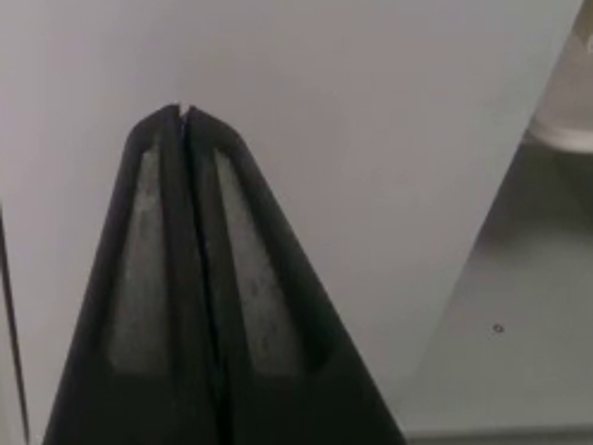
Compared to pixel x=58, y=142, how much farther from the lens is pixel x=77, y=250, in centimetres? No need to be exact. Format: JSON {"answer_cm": 4}
